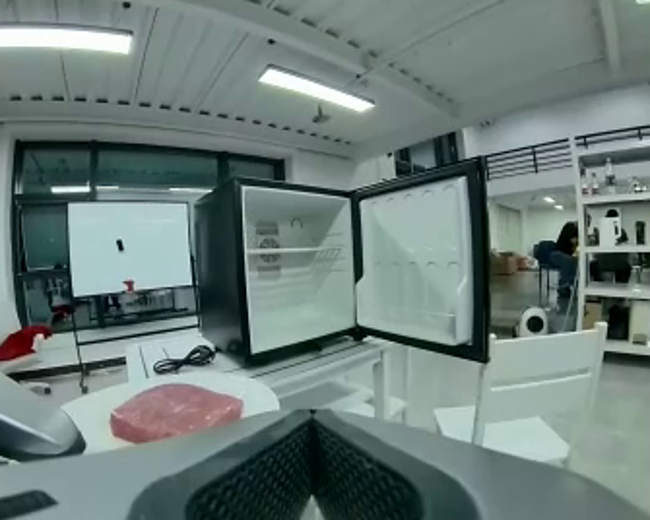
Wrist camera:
Depth of the food located at <171, 412> from the viewer (millimetres)? Roughly 154 millimetres.
What distance is there between pixel <441, 72> and the food located at <171, 412> (millimetres)? Roughly 3603 millimetres.
Given the black fridge located at <280, 270> and pixel <466, 387>, return the one closer to the camera. The black fridge located at <280, 270>.
Along the viewing direction, how far away is pixel <350, 130> (millimetres)? Roughly 4263 millimetres.
Depth check: is pixel <237, 272> in front of pixel <441, 72> from the camera's point of view? Yep.
Verify: pixel <255, 239> has smaller depth from the camera than pixel <66, 361>. Yep.
